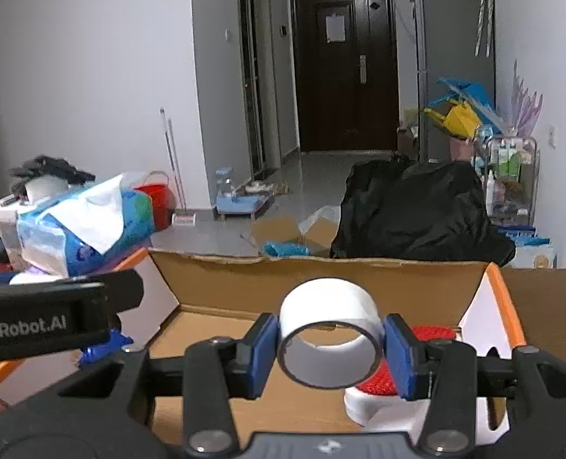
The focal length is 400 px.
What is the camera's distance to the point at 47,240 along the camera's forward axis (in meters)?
0.347

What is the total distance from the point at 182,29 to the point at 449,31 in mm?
1769

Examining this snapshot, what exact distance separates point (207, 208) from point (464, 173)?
6.258 ft

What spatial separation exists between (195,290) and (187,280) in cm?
1.2

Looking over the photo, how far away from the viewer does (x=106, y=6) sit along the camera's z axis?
2.401 metres

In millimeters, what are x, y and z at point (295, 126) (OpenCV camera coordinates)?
(129, -1183, 4531)

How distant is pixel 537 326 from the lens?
30.6 cm

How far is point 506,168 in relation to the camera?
4.899 ft

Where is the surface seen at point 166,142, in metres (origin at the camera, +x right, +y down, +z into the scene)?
(-0.813, -0.594, 2.668)

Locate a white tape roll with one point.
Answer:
(330, 322)

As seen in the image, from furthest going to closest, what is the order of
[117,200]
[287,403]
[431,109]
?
[431,109] > [117,200] > [287,403]

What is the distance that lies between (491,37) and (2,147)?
13.989 feet

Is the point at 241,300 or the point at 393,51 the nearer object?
the point at 241,300

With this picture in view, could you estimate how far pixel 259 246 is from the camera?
70.01 inches

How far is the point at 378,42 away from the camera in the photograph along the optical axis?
3.957 meters

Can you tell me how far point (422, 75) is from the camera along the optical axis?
2463 mm

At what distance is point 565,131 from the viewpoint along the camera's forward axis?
1.202 meters

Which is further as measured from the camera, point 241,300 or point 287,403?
point 241,300
